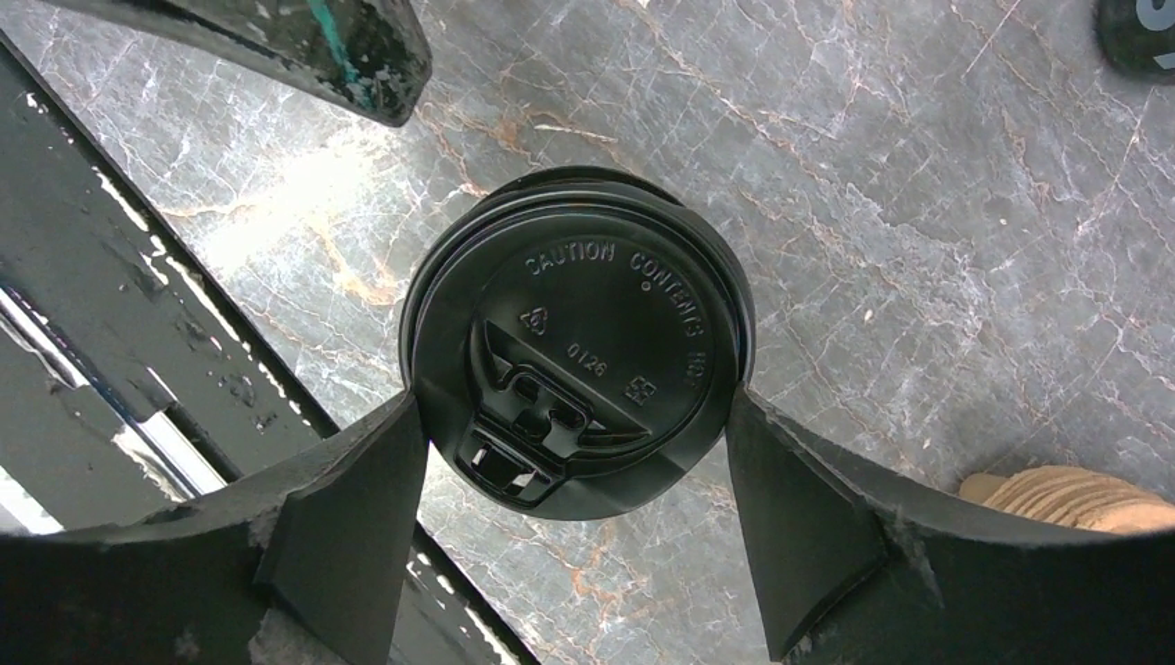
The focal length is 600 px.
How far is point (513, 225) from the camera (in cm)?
13.3
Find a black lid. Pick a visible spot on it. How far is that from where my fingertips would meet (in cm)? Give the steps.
Where the fingertips would meet: pixel (578, 402), depth: about 15.0 cm
Black lid: pixel (577, 329), depth: about 14.0 cm
Forward = object depth - fingertip depth = 14.0 - 15.0 = -1.0 cm
Right of the fingertips: about 0.0 cm
Down from the fingertips: about -1.8 cm
Total distance = sqrt(forward^2 + right^2 + down^2) = sqrt((-1.0)^2 + 0.0^2 + (-1.8)^2) = 2.1 cm
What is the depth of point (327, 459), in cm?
9.7
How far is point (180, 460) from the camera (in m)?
0.261
